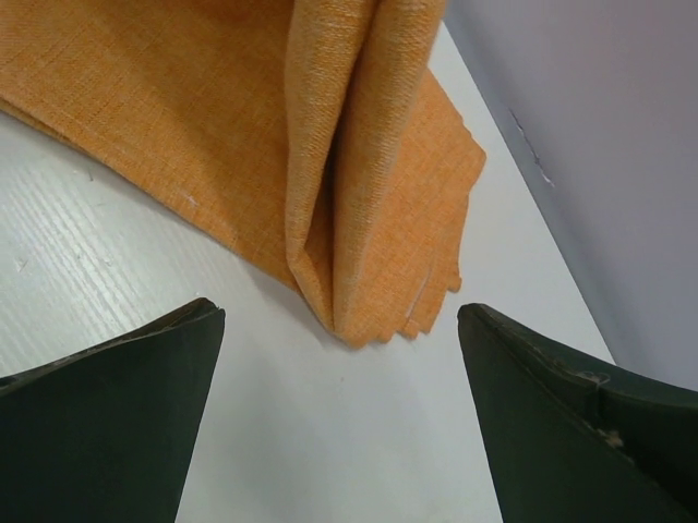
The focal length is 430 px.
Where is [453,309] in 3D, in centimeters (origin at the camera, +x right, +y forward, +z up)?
(9.6, 38.3, -4.6)

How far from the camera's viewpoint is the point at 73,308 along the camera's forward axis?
232mm

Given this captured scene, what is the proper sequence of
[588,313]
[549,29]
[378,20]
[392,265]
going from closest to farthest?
[378,20] → [392,265] → [549,29] → [588,313]

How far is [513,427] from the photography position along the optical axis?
103 millimetres

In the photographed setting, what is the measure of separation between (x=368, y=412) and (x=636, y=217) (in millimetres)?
360

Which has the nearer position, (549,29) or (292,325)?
(292,325)

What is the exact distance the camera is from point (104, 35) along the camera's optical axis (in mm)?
263

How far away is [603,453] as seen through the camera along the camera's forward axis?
0.067 m

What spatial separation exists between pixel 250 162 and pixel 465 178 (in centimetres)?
20.2

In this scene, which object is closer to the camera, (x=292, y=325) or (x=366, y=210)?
(x=366, y=210)

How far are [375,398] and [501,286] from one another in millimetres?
185

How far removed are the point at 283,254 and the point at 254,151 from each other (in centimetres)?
7.5

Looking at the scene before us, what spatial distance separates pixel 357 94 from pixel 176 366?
137mm

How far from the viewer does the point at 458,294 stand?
39.0cm

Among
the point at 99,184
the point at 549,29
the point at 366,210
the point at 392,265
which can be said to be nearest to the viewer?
the point at 366,210

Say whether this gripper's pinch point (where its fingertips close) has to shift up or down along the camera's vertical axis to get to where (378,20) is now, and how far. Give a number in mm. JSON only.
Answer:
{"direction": "up", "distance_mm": 110}

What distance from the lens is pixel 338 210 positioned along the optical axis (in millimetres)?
242

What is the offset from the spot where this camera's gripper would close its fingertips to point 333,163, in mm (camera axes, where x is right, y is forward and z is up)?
(-5, 86, 70)

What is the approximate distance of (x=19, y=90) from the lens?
230 millimetres

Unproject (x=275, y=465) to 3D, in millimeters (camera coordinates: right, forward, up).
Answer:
(-45, 271, -132)

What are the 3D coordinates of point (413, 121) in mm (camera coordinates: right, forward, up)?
(57, 358, 114)

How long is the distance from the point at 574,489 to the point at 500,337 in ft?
0.136

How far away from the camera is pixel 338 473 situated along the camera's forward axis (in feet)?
0.959

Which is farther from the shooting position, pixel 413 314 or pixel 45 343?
pixel 413 314

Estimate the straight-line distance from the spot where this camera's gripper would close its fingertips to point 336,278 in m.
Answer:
0.116

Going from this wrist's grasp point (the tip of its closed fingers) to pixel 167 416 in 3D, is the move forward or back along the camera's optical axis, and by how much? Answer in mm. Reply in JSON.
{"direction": "back", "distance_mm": 43}

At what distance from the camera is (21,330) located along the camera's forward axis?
218mm
